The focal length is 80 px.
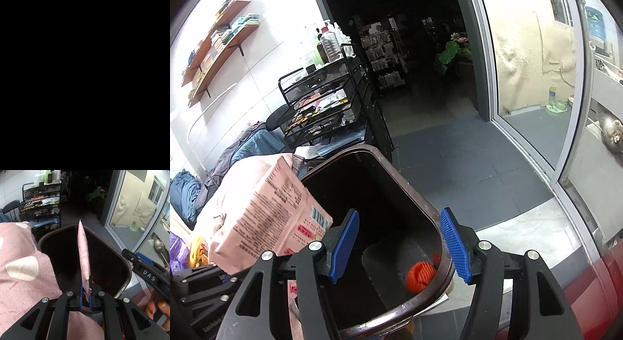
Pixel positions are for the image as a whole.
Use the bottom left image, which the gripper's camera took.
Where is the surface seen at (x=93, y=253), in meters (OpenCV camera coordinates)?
(0.039, -0.005, 0.353)

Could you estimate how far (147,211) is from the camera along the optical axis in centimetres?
140.1

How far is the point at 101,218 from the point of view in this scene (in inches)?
61.64

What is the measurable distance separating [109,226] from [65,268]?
4.432 ft

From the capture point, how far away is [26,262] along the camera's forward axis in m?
0.115

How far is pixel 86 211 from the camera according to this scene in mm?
2121

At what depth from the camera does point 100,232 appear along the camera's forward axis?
1.445 meters

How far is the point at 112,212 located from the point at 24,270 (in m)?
1.563

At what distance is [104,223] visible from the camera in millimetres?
1525

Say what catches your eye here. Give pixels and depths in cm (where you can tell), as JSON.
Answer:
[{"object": "packet", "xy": [84, 253], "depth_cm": 10.6}, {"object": "cushion", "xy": [13, 264]}]

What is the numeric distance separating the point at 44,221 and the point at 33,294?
65.8 cm

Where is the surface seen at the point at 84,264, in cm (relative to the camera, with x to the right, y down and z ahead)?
(-0.1, 1.1, 10.1)

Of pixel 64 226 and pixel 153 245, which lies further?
pixel 153 245

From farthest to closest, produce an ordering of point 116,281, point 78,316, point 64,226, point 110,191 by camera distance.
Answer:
1. point 110,191
2. point 64,226
3. point 116,281
4. point 78,316

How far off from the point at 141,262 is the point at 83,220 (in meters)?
1.784

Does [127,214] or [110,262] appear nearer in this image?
[110,262]

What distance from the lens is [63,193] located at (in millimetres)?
2265

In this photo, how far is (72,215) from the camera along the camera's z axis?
5.983ft
